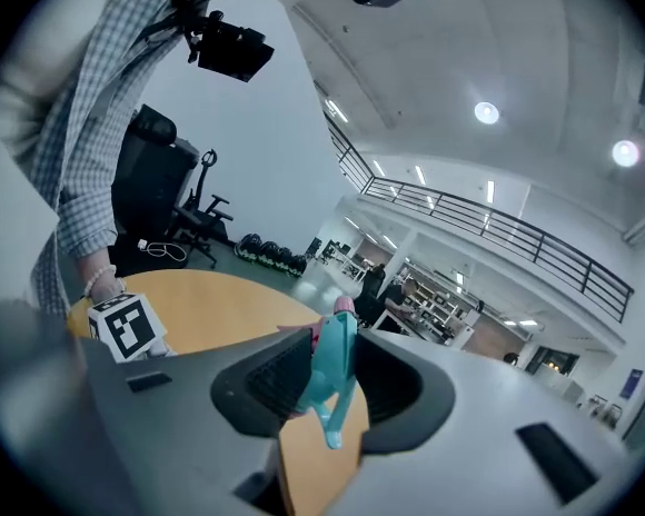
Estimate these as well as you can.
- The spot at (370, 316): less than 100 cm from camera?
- Nope
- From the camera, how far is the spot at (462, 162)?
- 241.5 cm
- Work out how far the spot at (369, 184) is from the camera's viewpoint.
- 463.8 cm
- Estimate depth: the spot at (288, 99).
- 169.0 cm
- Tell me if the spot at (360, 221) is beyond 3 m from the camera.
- Yep
